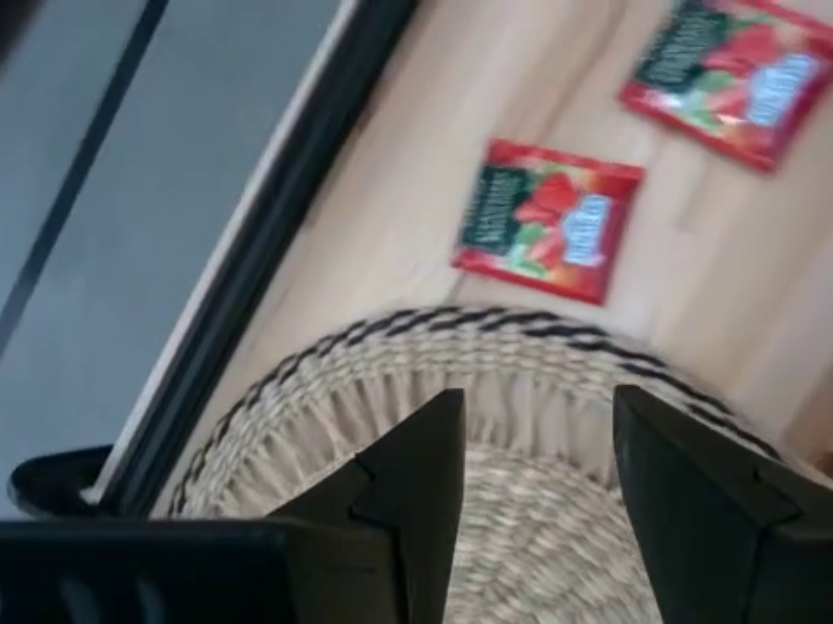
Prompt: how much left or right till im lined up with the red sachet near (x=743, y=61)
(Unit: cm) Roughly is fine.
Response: Right 10 cm

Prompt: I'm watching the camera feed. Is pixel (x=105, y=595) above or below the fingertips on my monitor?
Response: Below

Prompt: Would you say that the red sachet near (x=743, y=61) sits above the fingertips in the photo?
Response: Yes

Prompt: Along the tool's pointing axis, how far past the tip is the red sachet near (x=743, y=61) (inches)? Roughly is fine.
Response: 6 in

